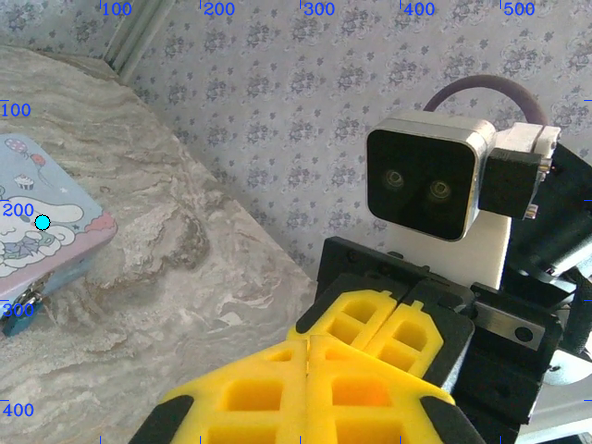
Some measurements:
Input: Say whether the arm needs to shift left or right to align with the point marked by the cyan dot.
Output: Left.
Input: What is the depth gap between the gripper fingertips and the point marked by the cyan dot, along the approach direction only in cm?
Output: 19.2 cm.
